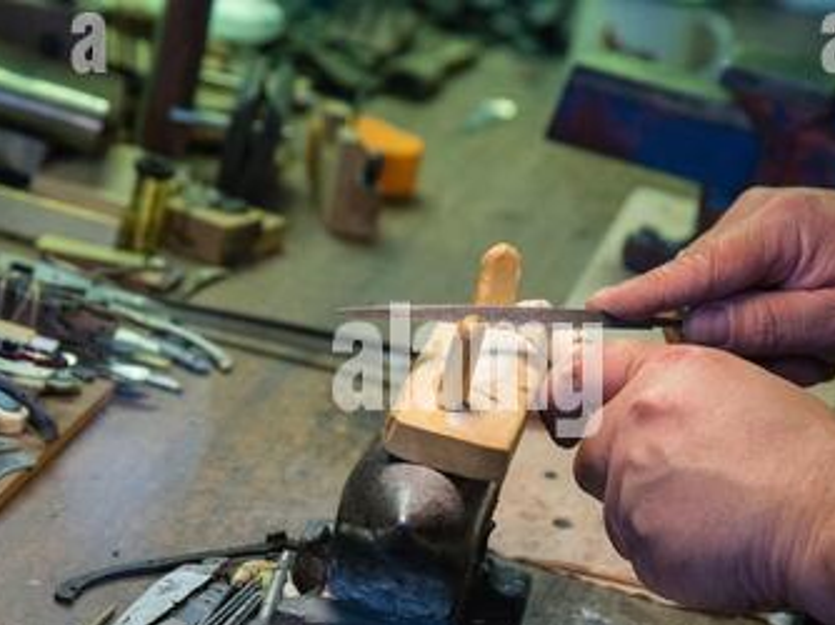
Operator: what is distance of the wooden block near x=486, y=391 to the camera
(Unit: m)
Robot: about 1.0 m
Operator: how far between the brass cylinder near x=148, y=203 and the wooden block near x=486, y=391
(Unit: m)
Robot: about 0.4 m
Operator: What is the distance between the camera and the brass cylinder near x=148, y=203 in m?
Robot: about 1.4 m
